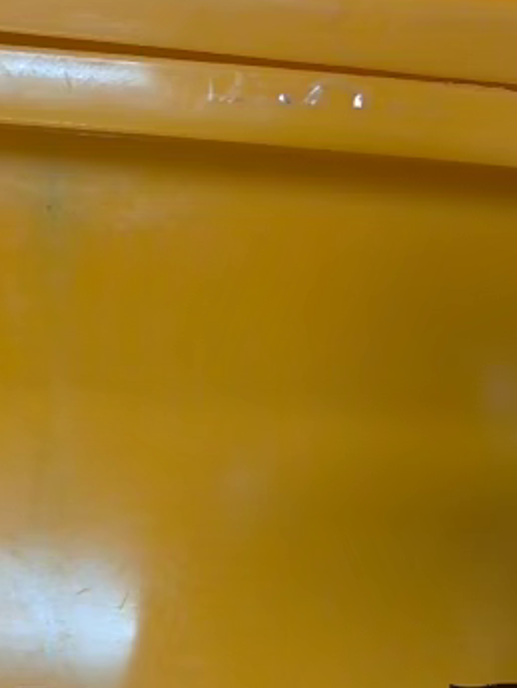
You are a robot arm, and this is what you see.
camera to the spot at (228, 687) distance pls Around 27.7 centimetres
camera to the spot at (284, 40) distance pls Around 15.3 centimetres
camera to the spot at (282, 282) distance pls Around 23.3 centimetres
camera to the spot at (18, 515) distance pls Around 25.6 centimetres
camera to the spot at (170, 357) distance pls Around 24.0 centimetres
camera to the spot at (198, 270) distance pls Around 23.2 centimetres
